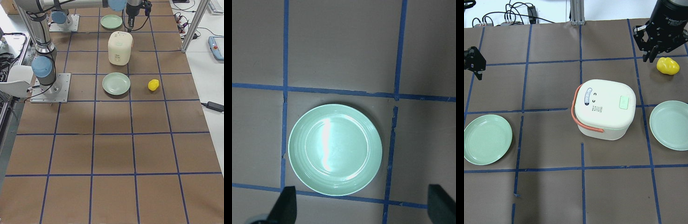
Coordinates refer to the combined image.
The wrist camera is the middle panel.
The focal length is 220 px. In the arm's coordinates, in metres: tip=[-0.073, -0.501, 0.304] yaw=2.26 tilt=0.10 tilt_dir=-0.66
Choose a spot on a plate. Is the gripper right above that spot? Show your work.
Plate: pixel (333, 149)
Going straight down, the gripper lands at: (363, 121)
Offset right in the image: about -0.068 m
Offset up in the image: about -0.066 m
Image right, in the arm's axes = (cos(yaw), sin(yaw)) = (cos(2.26), sin(2.26)) = (-0.636, 0.772)
Image up, in the arm's axes = (-sin(yaw), cos(yaw)) = (-0.772, -0.636)
Move = offset right * image right + offset up * image up = -0.068 * (-0.636, 0.772) + (-0.066) * (-0.772, -0.636) = (0.094, -0.011) m
New position = tip + move = (-0.073, -0.501) + (0.094, -0.011) = (0.021, -0.512) m
Distance to move = sqrt(0.094^2 + (-0.011)^2) = 0.095 m
Lined up (within 0.02 m)? 0.095 >= 0.02, so no
